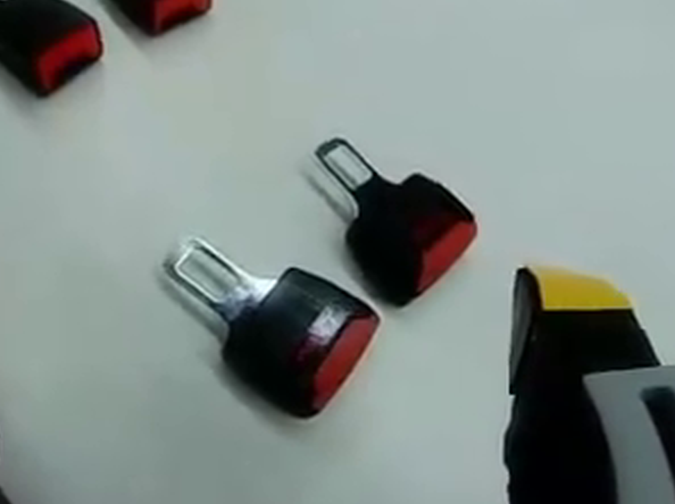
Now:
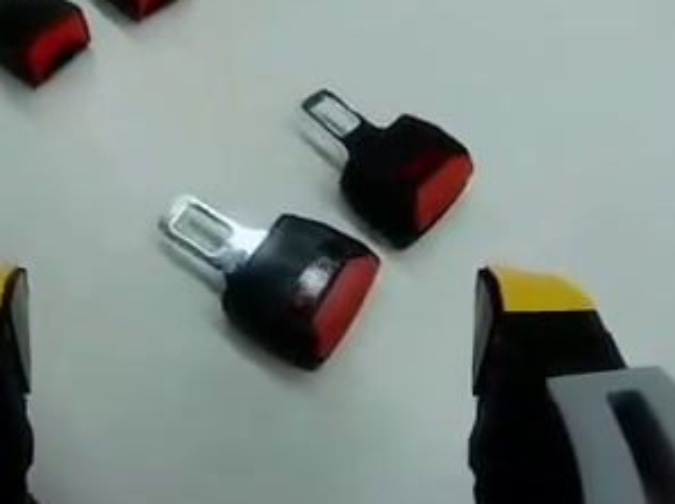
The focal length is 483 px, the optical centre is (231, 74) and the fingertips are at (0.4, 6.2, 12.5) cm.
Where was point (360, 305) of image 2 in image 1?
[357, 361]
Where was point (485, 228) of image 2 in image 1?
[484, 285]
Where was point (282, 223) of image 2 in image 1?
[289, 276]
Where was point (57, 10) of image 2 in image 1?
[70, 18]
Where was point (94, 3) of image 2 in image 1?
[107, 12]
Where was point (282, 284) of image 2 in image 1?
[286, 336]
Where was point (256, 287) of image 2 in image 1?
[259, 336]
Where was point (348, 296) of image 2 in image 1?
[347, 353]
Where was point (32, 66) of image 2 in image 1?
[40, 76]
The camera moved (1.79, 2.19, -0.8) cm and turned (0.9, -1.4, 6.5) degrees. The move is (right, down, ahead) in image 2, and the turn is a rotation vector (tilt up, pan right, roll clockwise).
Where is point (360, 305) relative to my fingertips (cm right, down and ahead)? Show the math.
Same point in image 1: (357, 361)
Lens distortion: too large to triangulate
Estimated depth: about 17.2 cm
Right of the camera: about 5.1 cm
Down from the camera: about 9.2 cm
From the fingertips = (right, down, depth) - fingertips = (5.1, 9.2, 17.2) - (0.4, 6.2, 12.5) = (4.7, 3.0, 4.7) cm
Between the fingers? no
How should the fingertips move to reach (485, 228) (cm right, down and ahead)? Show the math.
Same point in image 1: (484, 285)
Lens distortion: too large to triangulate
Estimated depth: about 21.2 cm
Right of the camera: about 12.9 cm
Down from the camera: about 7.8 cm
From the fingertips = (right, down, depth) - fingertips = (12.9, 7.8, 21.2) - (0.4, 6.2, 12.5) = (12.5, 1.6, 8.7) cm
Between the fingers? no
